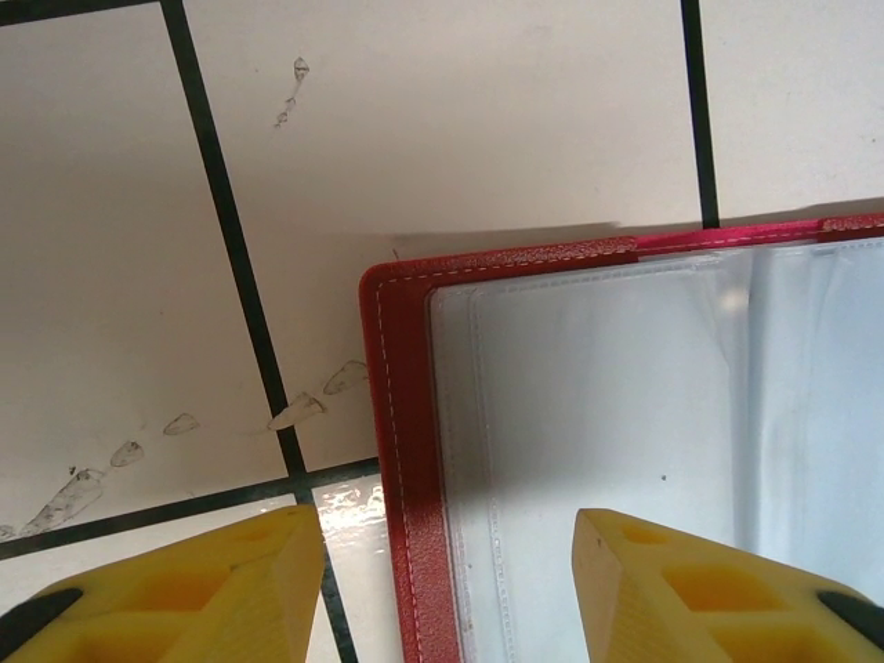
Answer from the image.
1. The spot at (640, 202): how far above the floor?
0.0 centimetres
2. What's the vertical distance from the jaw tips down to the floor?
2.9 centimetres
